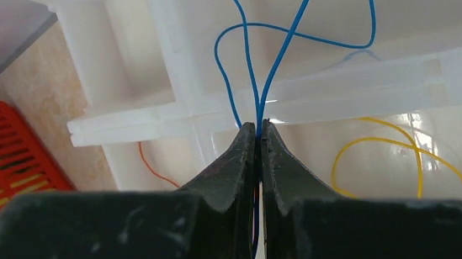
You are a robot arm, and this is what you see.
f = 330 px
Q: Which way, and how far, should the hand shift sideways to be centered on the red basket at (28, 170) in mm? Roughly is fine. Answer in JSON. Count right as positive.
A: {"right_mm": -309}
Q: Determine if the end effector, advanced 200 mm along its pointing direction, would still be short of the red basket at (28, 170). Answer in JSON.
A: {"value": false}
